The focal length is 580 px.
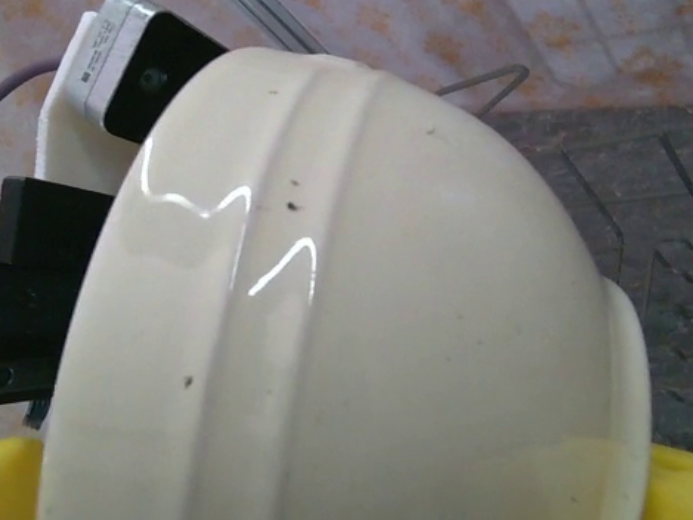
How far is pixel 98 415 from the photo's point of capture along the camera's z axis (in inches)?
2.32

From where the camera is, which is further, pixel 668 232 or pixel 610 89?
pixel 610 89

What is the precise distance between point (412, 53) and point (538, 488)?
713 mm

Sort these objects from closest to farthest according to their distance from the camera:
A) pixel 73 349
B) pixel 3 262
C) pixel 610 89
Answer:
pixel 73 349
pixel 3 262
pixel 610 89

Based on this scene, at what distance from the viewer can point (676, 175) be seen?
51.9cm

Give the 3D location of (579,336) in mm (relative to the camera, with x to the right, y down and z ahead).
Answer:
(29, 9, 73)

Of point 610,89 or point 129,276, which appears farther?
point 610,89

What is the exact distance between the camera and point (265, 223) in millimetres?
63

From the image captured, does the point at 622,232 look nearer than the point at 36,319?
No

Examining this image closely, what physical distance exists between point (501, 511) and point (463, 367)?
0.054 feet

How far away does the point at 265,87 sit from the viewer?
0.08 m

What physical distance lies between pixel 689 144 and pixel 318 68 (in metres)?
0.55

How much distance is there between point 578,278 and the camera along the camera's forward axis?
0.251ft

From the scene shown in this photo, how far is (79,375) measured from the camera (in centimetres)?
6.0

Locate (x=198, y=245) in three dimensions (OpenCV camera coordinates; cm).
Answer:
(-1.6, -0.2, 6.3)

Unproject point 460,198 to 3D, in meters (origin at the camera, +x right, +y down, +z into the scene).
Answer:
(0.014, -0.008, 0.072)

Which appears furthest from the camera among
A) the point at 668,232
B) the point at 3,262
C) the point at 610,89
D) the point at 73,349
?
the point at 610,89

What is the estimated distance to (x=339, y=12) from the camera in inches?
28.18

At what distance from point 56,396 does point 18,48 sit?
0.69 metres

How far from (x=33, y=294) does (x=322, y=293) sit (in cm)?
13.2

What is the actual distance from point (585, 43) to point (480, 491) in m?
0.59

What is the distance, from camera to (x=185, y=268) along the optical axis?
0.06 metres

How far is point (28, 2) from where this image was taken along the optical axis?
1.992 ft
